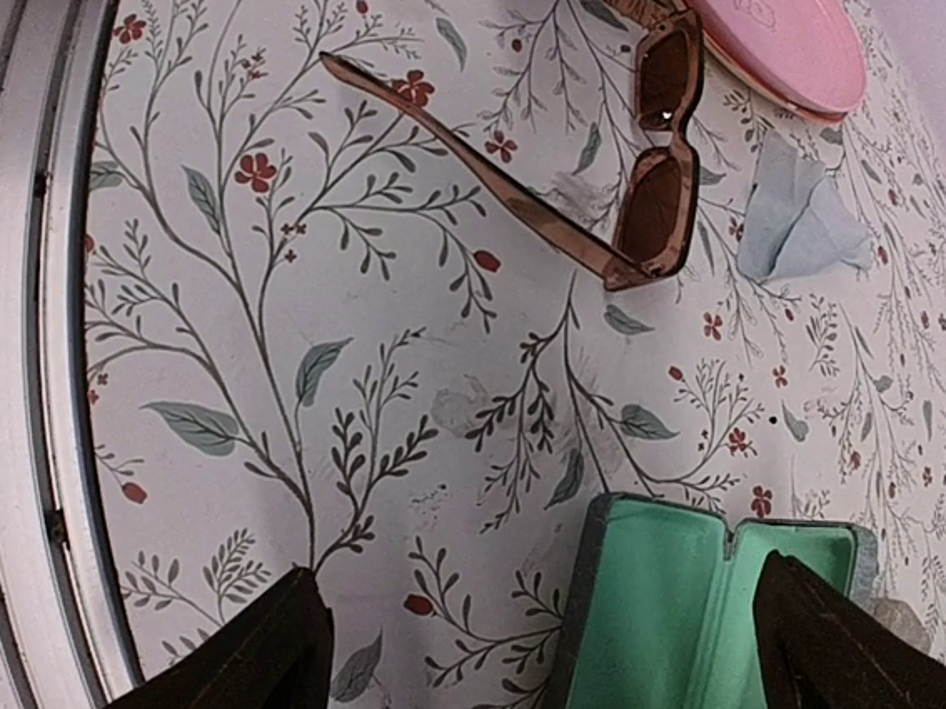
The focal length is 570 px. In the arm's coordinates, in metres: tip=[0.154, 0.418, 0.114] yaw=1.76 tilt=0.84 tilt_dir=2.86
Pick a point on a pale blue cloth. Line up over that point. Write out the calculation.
Pale blue cloth: at (803, 229)
Going straight down, the gripper lands at: (407, 540)
Error right in the image: about 0.216 m
Error up in the image: about 0.149 m
Image right, in the arm's axes = (cos(yaw), sin(yaw)) = (cos(1.76), sin(1.76)) = (-0.188, 0.982)
Image up, in the arm's axes = (-sin(yaw), cos(yaw)) = (-0.982, -0.188)
Move = error right * image right + error up * image up = 0.216 * (-0.188, 0.982) + 0.149 * (-0.982, -0.188) = (-0.187, 0.184) m
New position = tip + move = (0.154, 0.418) + (-0.187, 0.184) = (-0.033, 0.602) m
Length of the move = sqrt((-0.187)^2 + 0.184^2) = 0.262 m
Already lined up (within 0.02 m)? 0.262 >= 0.02, so no
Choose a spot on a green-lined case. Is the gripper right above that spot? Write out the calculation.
Green-lined case: at (658, 638)
Going straight down, the gripper lands at: (407, 540)
Error right in the image: about 0.108 m
Error up in the image: about -0.053 m
Image right, in the arm's axes = (cos(yaw), sin(yaw)) = (cos(1.76), sin(1.76)) = (-0.188, 0.982)
Image up, in the arm's axes = (-sin(yaw), cos(yaw)) = (-0.982, -0.188)
Move = error right * image right + error up * image up = 0.108 * (-0.188, 0.982) + (-0.053) * (-0.982, -0.188) = (0.032, 0.116) m
New position = tip + move = (0.154, 0.418) + (0.032, 0.116) = (0.186, 0.534) m
Length of the move = sqrt(0.032^2 + 0.116^2) = 0.120 m
Lined up (within 0.02 m)? 0.120 >= 0.02, so no
